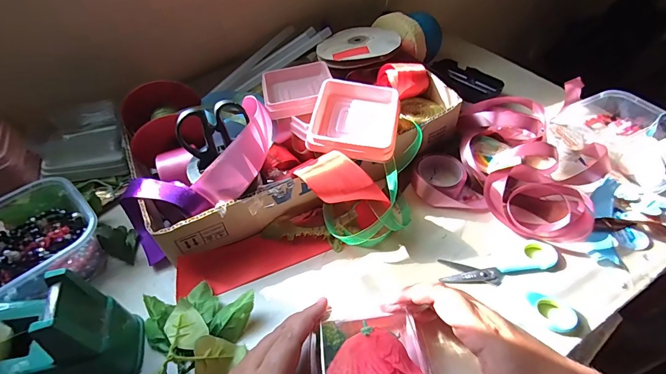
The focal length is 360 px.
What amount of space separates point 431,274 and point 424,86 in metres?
0.236

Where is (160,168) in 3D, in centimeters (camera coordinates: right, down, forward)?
(-18.1, -1.9, 37.5)

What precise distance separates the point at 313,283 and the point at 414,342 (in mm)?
105

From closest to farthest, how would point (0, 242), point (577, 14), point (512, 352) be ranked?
1. point (512, 352)
2. point (0, 242)
3. point (577, 14)

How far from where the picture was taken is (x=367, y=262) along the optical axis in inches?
14.08

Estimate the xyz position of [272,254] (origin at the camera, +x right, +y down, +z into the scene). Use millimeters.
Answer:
(-63, 70, 369)

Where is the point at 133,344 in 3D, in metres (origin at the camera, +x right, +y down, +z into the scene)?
(-0.168, 0.133, 0.301)

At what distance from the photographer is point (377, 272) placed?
35.1 cm

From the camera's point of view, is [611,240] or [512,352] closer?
[512,352]

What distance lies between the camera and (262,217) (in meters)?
0.367

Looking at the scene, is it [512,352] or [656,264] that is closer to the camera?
[512,352]

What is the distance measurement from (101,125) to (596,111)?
680mm

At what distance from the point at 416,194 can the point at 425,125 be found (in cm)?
7.7

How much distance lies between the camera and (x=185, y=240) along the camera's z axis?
0.340 meters

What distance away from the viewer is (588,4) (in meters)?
0.921

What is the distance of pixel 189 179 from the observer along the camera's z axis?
1.131 ft

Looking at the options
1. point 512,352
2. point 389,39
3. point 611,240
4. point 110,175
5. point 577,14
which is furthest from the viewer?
point 577,14

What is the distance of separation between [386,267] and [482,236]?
4.27 inches

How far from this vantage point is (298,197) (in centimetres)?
37.3

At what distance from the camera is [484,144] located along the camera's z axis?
1.404 ft

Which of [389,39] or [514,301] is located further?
[389,39]

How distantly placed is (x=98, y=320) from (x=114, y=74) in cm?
34.9

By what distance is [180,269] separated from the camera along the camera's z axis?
343 millimetres
